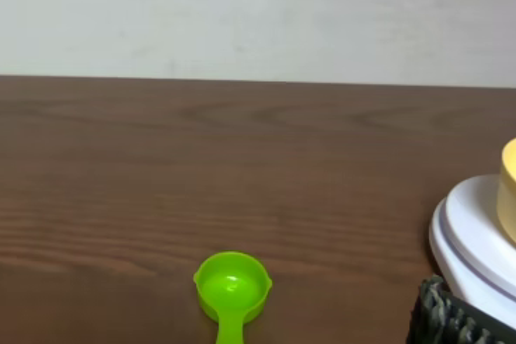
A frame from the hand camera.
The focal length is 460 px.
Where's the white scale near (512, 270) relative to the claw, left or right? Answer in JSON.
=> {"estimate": "right"}
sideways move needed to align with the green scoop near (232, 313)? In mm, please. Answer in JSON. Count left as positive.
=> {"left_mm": -20}
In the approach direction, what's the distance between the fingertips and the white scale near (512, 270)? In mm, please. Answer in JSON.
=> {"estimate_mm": 150}
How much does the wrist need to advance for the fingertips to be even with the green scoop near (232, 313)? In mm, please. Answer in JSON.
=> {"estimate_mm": 135}
